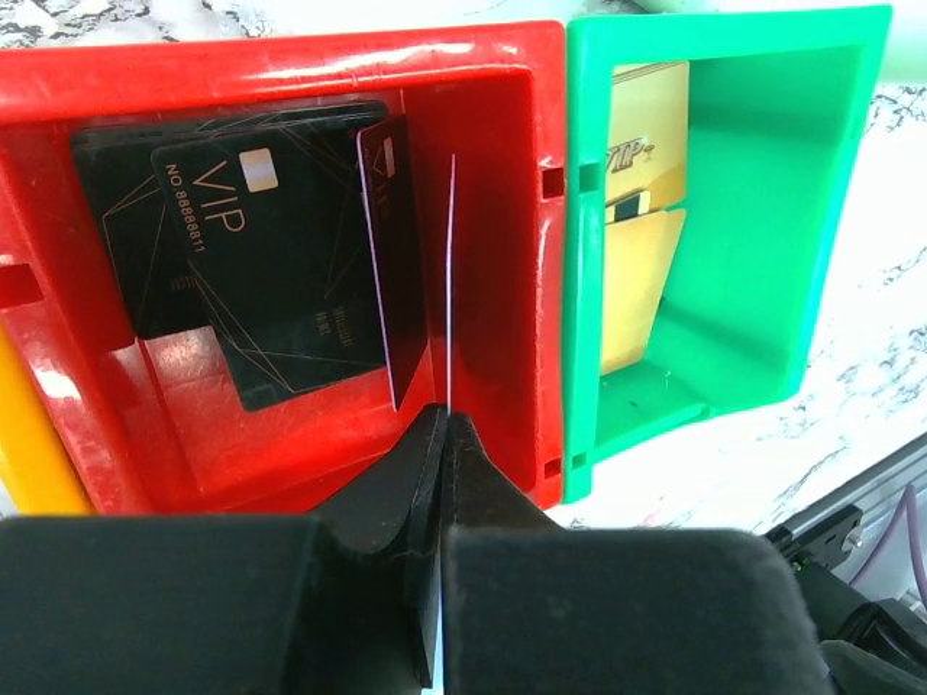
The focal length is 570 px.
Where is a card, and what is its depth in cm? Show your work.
Pixel: (265, 206)
Endpoints: (251, 132), (303, 393)
Apparent size = √((303 - 251)² + (393 - 132)²) = 266 px
Real size ≈ 8.4 cm
Distance = focal length × real size / apparent size = 570 × 8.4 / 266 = 18.0 cm
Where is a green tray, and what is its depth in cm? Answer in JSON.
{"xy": [784, 80], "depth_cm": 19.1}
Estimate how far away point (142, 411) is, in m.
0.16
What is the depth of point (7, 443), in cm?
10.7
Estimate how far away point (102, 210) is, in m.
0.15
